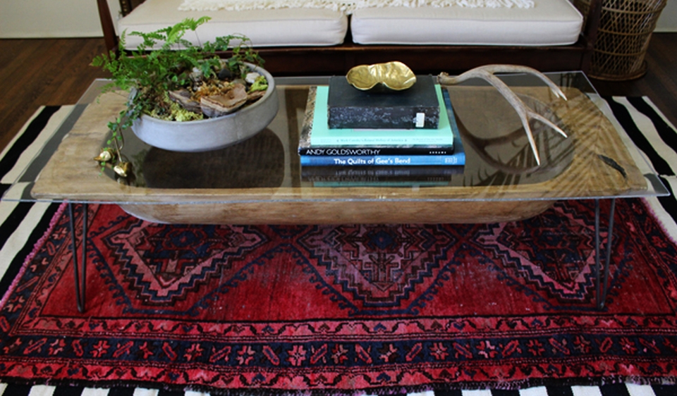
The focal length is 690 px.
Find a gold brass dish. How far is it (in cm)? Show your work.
Pixel: (381, 76)
Opposite edges: (345, 77), (415, 76)
Size in the image = sqrt((415 - 345)^2 + (77 - 76)^2) = 70 px
Physical size: about 14.4 cm
Depth = focal length * physical size / size in the image = 690 * 14.4 / 70 = 141.9 cm
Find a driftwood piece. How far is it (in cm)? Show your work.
Pixel: (224, 101)
Opposite edges: (202, 110), (246, 93)
Size in the image = sqrt((246 - 202)^2 + (110 - 93)^2) = 47 px
Physical size: about 9.1 cm
Depth = focal length * physical size / size in the image = 690 * 9.1 / 47 = 133.6 cm
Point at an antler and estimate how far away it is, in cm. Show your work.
Pixel: (510, 94)
Opposite edges: (441, 73), (565, 134)
Size in the image = sqrt((565 - 441)^2 + (134 - 73)^2) = 138 px
Physical size: about 29.0 cm
Depth = focal length * physical size / size in the image = 690 * 29.0 / 138 = 145.0 cm
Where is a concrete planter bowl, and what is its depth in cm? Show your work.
Pixel: (211, 127)
Opposite edges: (143, 141), (277, 108)
Size in the image = sqrt((277 - 143)^2 + (141 - 108)^2) = 138 px
Physical size: about 26.8 cm
Depth = focal length * physical size / size in the image = 690 * 26.8 / 138 = 134.0 cm
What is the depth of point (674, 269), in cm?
150.9
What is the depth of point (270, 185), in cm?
130.8
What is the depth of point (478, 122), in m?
1.486
